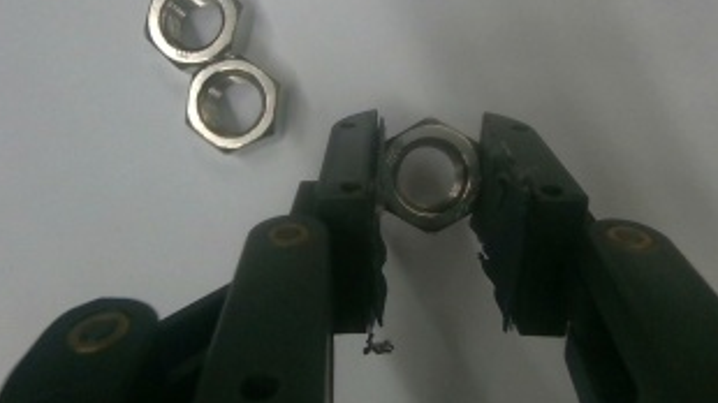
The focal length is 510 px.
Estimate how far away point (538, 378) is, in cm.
12.2
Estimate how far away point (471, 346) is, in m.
0.122
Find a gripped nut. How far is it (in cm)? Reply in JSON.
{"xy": [429, 135], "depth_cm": 9.1}
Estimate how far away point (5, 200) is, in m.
0.124
